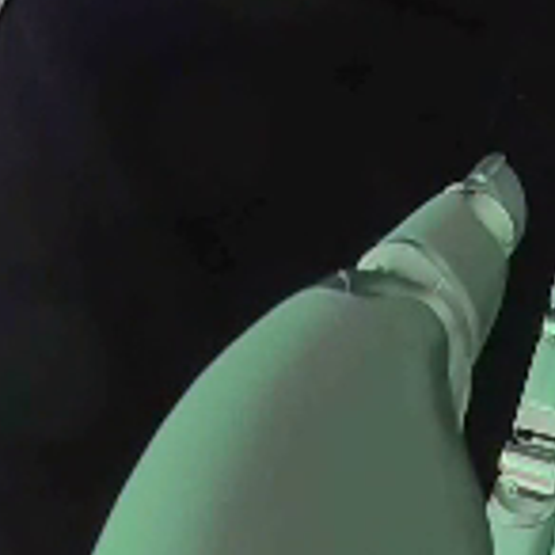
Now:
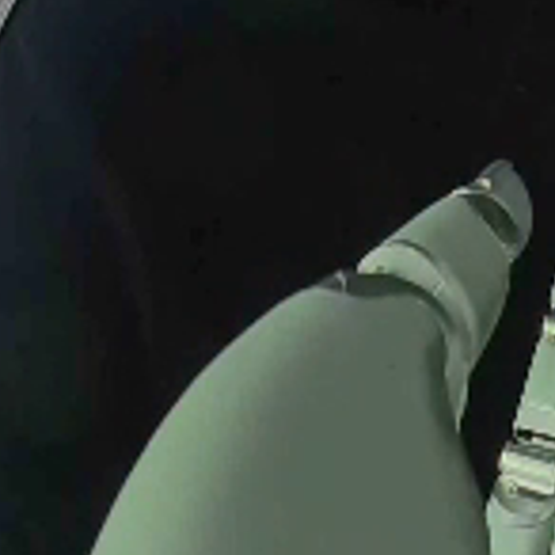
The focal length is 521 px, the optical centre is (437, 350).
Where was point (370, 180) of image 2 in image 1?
[367, 173]
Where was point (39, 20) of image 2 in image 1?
[40, 1]
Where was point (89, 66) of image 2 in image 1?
[90, 49]
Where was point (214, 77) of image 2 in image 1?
[215, 65]
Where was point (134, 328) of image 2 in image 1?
[133, 311]
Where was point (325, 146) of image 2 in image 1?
[323, 137]
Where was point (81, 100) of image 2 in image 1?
[82, 83]
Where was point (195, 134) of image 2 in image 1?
[195, 121]
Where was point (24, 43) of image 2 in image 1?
[25, 23]
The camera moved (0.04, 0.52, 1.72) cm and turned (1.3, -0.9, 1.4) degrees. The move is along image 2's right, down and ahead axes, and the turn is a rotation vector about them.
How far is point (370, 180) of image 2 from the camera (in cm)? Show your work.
Same point in image 1: (367, 173)
Lens distortion: too large to triangulate
Estimated depth: about 62.1 cm
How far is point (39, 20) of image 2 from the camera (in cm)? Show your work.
Same point in image 1: (40, 1)
Lens distortion: too large to triangulate
Estimated depth: about 80.6 cm
